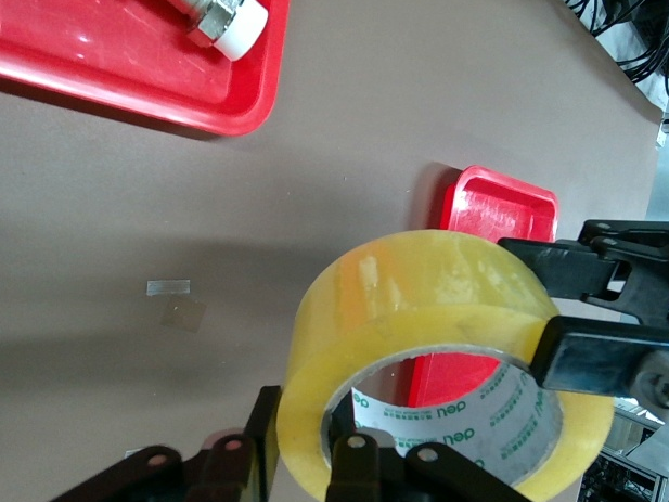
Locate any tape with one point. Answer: (416, 301)
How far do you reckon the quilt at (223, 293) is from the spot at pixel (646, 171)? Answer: I can't see the quilt here.
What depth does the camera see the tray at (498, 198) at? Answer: Somewhere near 569 mm.
